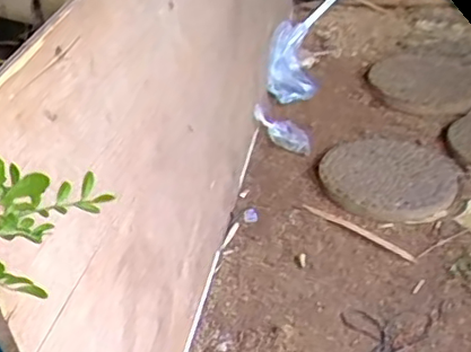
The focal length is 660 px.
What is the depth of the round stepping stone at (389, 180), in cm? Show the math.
Endpoints: (317, 166), (458, 192)
Real span ≈ 30.2 cm
Apparent span = √((458 - 317)² + (192 - 166)²) = 143 px
Distance from the camera = focal length · real span / apparent span = 660 · 30.2 / 143 = 139.4 cm
